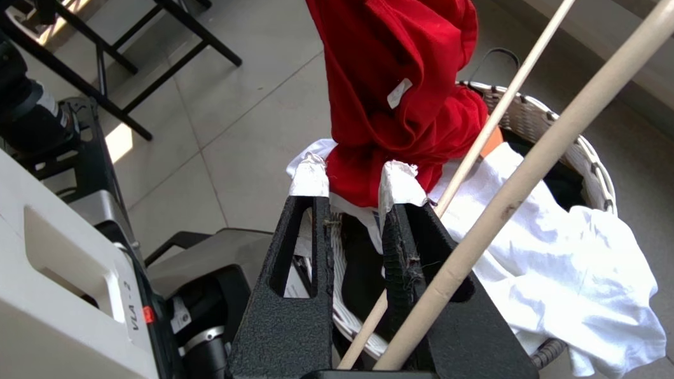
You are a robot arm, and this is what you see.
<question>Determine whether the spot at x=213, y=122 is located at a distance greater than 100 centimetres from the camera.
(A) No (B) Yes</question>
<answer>B</answer>
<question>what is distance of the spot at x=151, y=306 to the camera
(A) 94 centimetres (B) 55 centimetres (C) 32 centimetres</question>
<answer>B</answer>
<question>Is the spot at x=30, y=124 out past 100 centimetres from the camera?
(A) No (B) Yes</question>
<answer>A</answer>
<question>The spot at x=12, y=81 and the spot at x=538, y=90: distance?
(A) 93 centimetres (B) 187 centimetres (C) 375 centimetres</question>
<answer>A</answer>
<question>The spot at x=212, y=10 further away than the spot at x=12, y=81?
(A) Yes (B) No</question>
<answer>A</answer>
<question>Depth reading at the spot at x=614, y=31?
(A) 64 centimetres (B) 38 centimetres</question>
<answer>A</answer>
